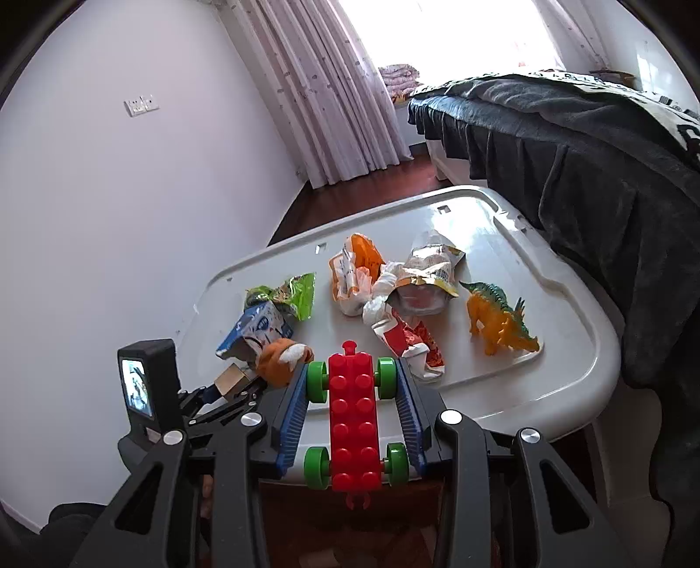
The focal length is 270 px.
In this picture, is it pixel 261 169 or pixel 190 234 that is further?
pixel 261 169

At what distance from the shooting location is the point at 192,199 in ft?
2.77

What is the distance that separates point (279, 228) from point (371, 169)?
93.5 centimetres

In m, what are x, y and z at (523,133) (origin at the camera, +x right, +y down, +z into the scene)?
(0.256, -0.256, 0.284)

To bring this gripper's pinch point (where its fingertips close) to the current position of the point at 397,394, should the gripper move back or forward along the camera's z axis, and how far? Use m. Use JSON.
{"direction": "back", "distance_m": 0.024}

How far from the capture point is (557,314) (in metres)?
0.21

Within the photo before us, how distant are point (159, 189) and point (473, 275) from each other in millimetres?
954

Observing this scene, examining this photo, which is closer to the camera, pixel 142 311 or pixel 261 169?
pixel 142 311

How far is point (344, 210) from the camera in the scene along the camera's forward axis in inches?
61.34

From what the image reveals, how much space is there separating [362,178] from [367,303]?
1.89 m

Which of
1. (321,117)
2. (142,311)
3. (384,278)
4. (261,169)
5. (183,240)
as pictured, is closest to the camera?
(384,278)

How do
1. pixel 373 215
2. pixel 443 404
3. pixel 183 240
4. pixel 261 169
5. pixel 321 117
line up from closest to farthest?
pixel 443 404 < pixel 373 215 < pixel 183 240 < pixel 261 169 < pixel 321 117

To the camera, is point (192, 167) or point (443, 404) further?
point (192, 167)

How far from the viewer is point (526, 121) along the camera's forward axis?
0.919ft

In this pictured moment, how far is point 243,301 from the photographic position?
17.85 inches

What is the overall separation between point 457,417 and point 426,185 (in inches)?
62.86

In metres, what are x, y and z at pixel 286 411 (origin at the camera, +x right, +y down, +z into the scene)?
(-0.022, 0.035, 0.080)

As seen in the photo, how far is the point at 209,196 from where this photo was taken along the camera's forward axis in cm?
93.9

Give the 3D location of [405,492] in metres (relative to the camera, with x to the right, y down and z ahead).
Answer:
(0.051, 0.182, 0.210)

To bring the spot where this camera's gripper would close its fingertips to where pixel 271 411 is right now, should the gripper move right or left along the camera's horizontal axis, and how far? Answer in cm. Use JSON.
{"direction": "left", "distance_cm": 2.8}

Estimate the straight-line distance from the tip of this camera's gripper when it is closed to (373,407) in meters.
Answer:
0.03

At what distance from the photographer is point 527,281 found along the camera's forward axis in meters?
0.26

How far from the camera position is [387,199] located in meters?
1.47

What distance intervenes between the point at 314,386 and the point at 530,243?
320mm

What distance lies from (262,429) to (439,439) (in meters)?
0.05

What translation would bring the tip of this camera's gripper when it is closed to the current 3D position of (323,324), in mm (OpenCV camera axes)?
(-39, -10, 206)

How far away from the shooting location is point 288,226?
61.35 inches
